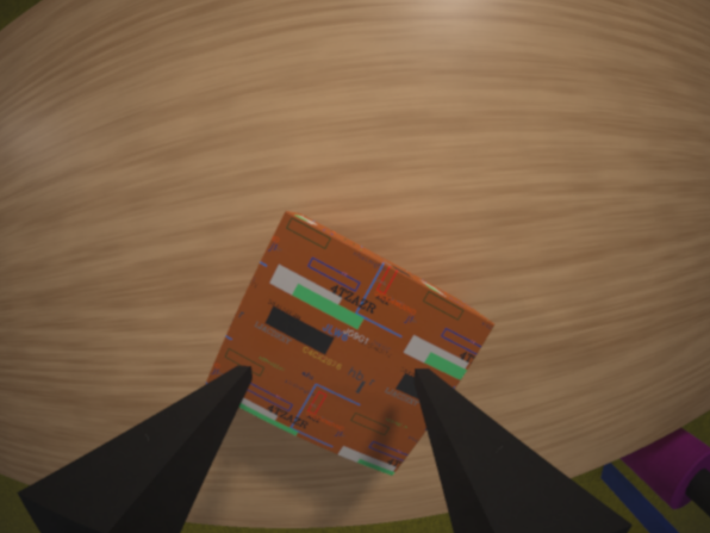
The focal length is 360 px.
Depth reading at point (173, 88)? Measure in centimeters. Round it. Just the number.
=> 21
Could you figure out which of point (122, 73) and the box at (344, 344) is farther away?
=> point (122, 73)
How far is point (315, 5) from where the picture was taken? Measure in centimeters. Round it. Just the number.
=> 20
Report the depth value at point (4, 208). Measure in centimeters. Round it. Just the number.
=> 21
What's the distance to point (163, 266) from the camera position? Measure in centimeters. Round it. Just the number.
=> 22
